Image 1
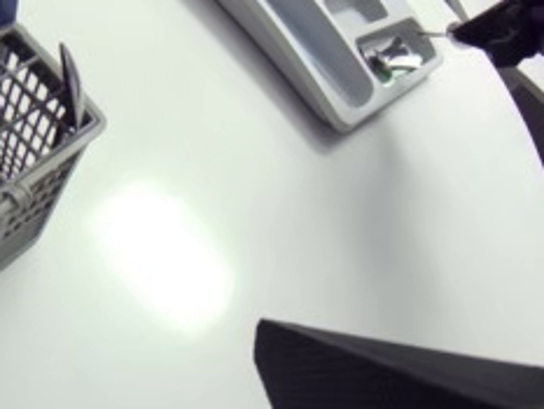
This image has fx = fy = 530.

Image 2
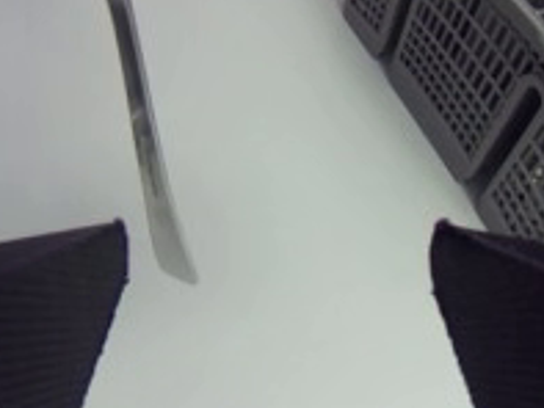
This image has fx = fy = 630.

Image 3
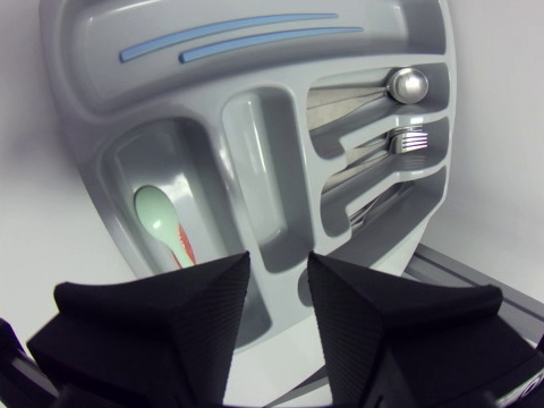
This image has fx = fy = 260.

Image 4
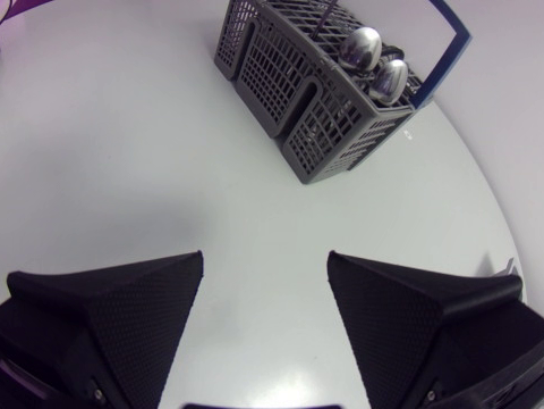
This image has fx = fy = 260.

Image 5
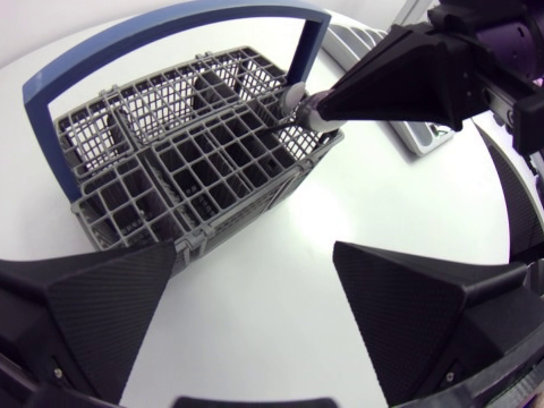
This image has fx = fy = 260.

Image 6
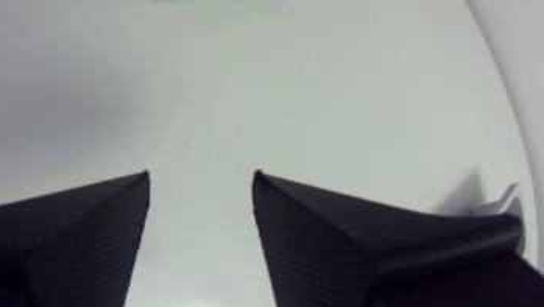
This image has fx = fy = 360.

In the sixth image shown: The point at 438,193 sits 0.34 m from the camera.
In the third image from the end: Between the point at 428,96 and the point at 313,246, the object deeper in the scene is the point at 313,246.
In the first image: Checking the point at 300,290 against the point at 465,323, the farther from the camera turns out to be the point at 465,323.
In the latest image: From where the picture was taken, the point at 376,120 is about 0.31 m away.
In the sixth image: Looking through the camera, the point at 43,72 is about 0.18 m away.
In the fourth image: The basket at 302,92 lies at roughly 0.21 m from the camera.
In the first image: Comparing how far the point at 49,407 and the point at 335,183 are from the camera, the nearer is the point at 49,407.
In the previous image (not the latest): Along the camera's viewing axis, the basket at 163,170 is 0.16 m out.
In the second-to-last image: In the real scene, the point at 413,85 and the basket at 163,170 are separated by 0.16 m, point to point.
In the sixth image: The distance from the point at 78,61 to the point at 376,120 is 0.25 m.
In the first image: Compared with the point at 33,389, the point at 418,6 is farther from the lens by 0.52 m.
